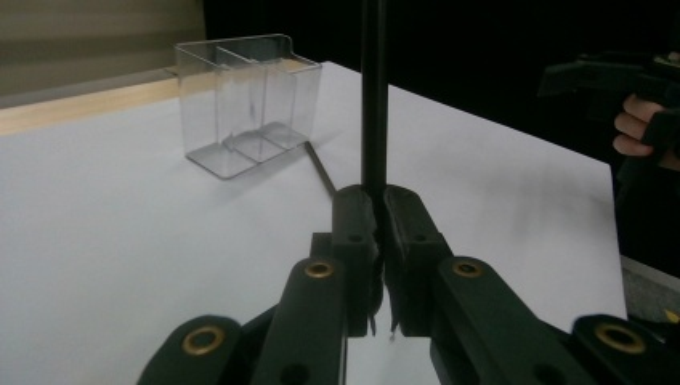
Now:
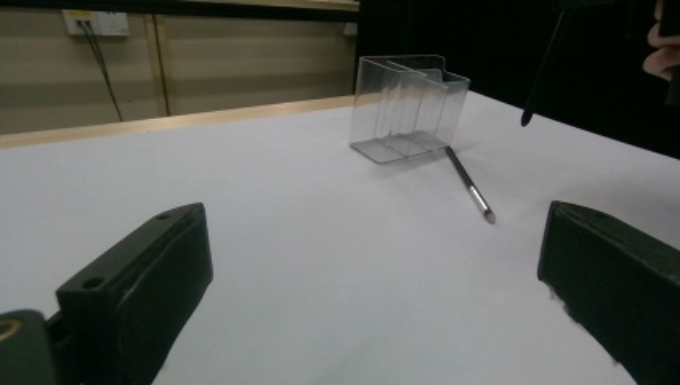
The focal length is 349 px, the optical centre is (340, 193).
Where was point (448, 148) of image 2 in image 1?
[307, 143]
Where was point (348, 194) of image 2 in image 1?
[181, 235]
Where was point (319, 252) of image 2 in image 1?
[133, 347]
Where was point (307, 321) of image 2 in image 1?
out of view
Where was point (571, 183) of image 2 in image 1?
[431, 170]
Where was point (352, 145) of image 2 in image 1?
[188, 155]
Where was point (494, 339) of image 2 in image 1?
out of view
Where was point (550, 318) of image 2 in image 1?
[420, 361]
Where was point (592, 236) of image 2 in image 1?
on the gripper
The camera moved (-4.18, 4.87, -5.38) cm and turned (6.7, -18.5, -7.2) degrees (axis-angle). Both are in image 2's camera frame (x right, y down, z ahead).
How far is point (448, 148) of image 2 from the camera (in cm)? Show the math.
Match in image 1: (307, 143)
Lens distortion: small
Corrected for the turn = (307, 143) rotated by (-6.7, 18.5, 7.2) degrees = (425, 187)
Shift in y = 187 - 148 = 39 px
Pixels from centre = 187 - 193 = -6 px
Depth = (focal length * move down - pixels from centre * move ahead) / shift = (349 * 4.87 - (-6) * (-5.38)) / 39 = (1699.63 - 32.28) / 39 = 1667.35 / 39 = 42.8 cm
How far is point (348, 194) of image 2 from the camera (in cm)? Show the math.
Match in image 1: (181, 235)
Lens distortion: small
Corrected for the turn = (181, 235) rotated by (-6.7, 18.5, 7.2) degrees = (296, 260)
Shift in y = 260 - 194 = 66 px
Pixels from centre = 260 - 193 = 67 px
Depth = (focal length * move down - pixels from centre * move ahead) / shift = (349 * 4.87 - 67 * (-5.38)) / 66 = (1699.63 - (-360.46)) / 66 = 2060.09 / 66 = 31.2 cm
